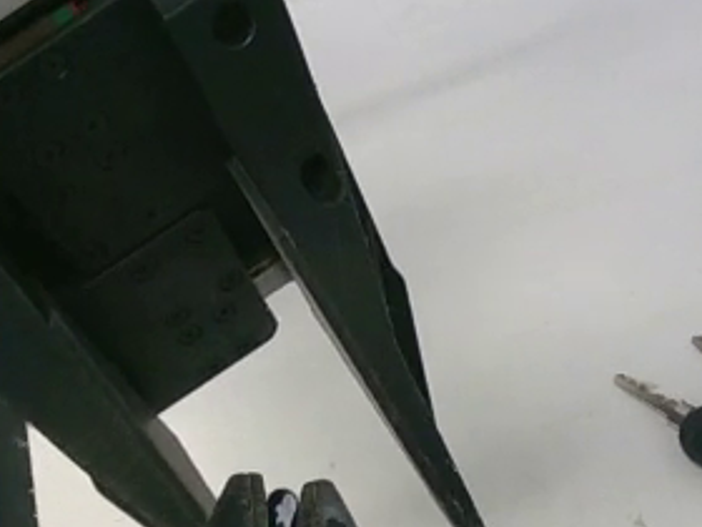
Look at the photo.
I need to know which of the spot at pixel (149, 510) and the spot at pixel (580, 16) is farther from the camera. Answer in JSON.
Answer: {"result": "spot at pixel (580, 16)"}
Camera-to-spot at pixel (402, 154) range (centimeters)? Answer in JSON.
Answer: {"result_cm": 51.4}
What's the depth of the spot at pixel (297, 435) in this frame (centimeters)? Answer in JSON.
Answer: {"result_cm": 42.1}
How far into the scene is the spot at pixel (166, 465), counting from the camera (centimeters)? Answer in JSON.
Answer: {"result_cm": 18.9}
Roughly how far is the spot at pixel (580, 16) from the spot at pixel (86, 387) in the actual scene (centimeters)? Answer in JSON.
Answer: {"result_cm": 43.8}
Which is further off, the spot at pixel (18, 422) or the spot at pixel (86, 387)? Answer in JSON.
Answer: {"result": "spot at pixel (18, 422)"}
